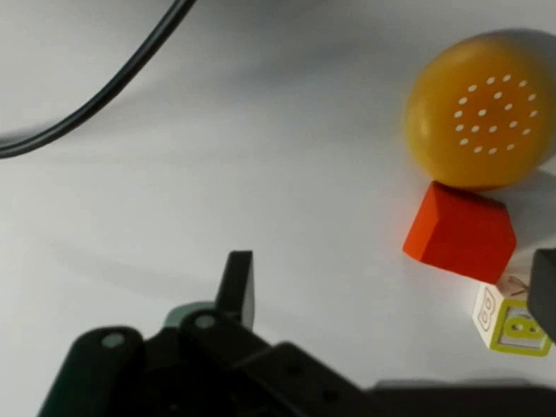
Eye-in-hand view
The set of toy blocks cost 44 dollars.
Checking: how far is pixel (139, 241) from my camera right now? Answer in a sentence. Measured from the camera, pixel (139, 241) is 11.3in away.
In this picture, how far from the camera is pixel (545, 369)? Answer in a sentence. The range from the camera to pixel (545, 369) is 11.6in.
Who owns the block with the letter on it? The photo doesn't show who owns it, so I can't tell.
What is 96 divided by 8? It is 12.
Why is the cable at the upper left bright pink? The cable at the upper left is actually black, not pink.
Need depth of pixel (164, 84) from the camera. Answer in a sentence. The depth at pixel (164, 84) is 10.0in.
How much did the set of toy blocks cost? 44 dollars
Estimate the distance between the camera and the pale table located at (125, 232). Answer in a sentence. In this image, the depth of the pale table located at (125, 232) is roughly 11.3in.
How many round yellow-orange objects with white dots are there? There is one round yellow-orange object with white dots.
